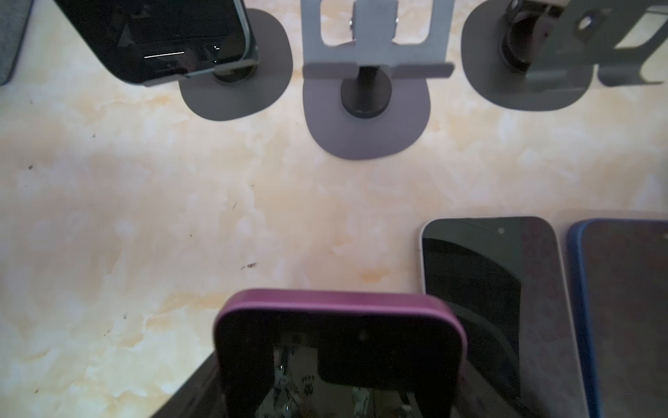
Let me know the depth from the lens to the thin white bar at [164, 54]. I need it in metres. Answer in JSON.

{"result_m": 0.109}

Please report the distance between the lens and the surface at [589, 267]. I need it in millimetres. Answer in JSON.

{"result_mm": 120}

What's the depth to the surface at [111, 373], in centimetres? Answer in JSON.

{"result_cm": 13.3}

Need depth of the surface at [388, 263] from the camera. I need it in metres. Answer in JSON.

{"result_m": 0.136}

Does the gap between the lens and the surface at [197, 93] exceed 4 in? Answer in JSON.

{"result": true}

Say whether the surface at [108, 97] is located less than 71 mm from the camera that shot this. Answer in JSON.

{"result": false}

